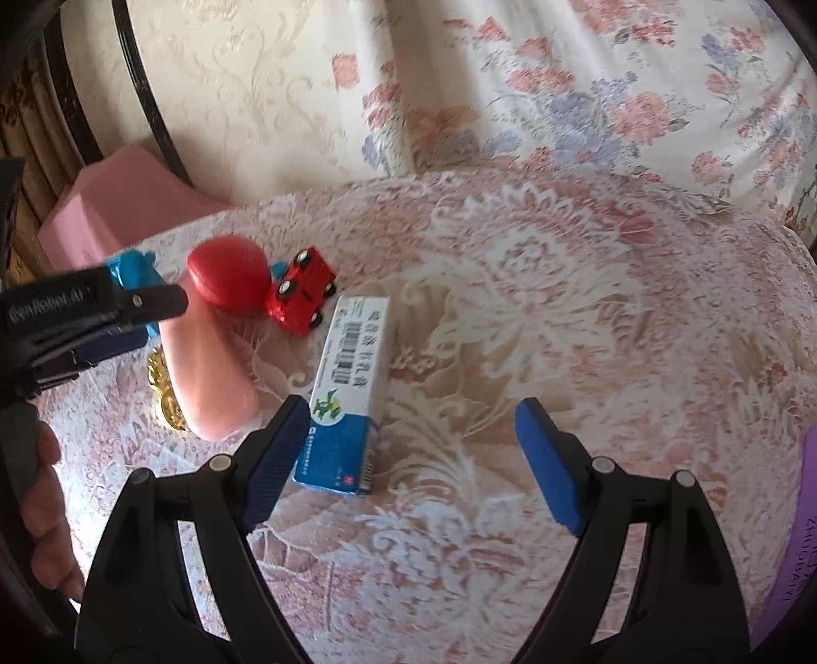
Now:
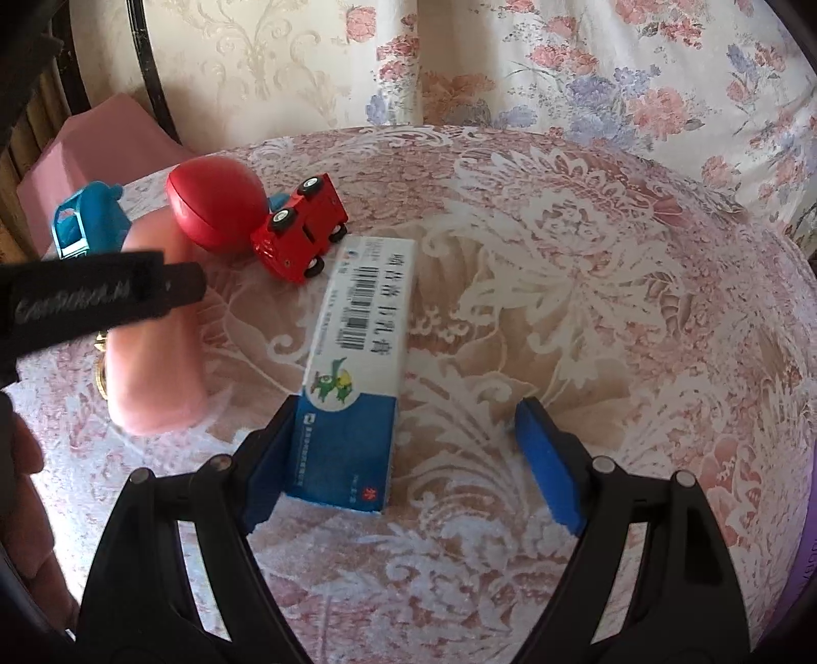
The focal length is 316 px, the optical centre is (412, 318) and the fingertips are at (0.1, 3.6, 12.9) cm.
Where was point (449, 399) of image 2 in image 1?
[418, 416]
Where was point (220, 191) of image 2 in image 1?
[231, 268]
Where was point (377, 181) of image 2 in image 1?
[365, 237]
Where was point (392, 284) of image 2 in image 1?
[371, 335]
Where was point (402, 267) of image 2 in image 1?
[378, 321]
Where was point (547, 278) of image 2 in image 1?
[502, 314]
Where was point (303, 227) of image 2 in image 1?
[302, 291]
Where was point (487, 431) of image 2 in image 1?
[447, 439]
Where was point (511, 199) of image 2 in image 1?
[478, 244]
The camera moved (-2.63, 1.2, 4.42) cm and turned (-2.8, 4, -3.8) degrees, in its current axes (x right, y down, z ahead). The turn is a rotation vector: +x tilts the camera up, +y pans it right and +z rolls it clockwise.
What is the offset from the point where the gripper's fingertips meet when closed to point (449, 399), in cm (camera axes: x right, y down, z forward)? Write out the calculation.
Same point in image 1: (418, 416)
Lens distortion: small
Corrected for the turn = (418, 416) rotated by (2.8, -4, 3.8) degrees = (390, 399)
Parallax in x = 390 - 449 = -59 px
Pixels from centre = 390 - 412 = -22 px
Depth = (focal length * move right - pixels from centre * move ahead) / parallax = (316 * (-2.63) - (-22) * 4.42) / (-59) = (-831.08 - (-97.24)) / (-59) = -733.84 / (-59) = 12.4 cm
Right of the camera = (x - centre x) * depth / focal length = (449 - 412) * 12.4 / 316 = 1.5 cm
Down from the camera = (y - centre y) * depth / focal length = (399 - 318) * 12.4 / 316 = 3.2 cm
Offset = (right, down, depth) - fingertips = (1.5, 3.2, 12.4) - (0.1, 3.6, 12.9) = (1.4, -0.4, -0.5) cm
If I closed now, would that point be between the fingertips? yes
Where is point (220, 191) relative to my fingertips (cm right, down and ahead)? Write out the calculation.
Same point in image 1: (231, 268)
Lens distortion: too large to triangulate
Depth ~ 12.5 cm
Right of the camera ~ -9.5 cm
Down from the camera ~ -6.2 cm
Offset = (right, down, depth) - fingertips = (-9.5, -6.2, 12.5) - (0.1, 3.6, 12.9) = (-9.6, -9.8, -0.4) cm
If I closed now, would that point be between the fingertips? no
